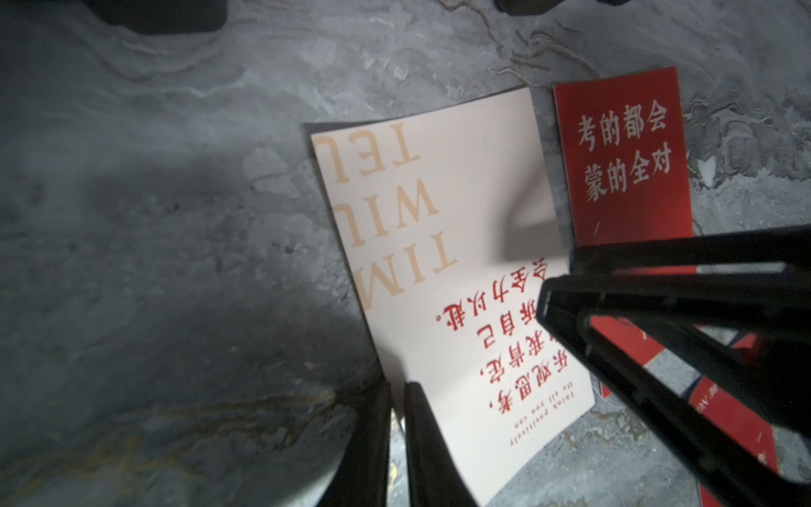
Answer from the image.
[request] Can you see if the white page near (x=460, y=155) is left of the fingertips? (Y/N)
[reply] N
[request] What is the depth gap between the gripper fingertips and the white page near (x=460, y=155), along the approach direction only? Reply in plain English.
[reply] 1.9in or so.
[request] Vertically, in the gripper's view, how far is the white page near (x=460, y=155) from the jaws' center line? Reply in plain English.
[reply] That's 2.6in up, gripper frame.
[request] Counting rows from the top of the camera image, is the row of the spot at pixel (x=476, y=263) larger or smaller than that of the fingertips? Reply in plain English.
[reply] The row number is smaller for the spot at pixel (x=476, y=263).
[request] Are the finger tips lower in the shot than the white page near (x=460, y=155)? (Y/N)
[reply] Y.
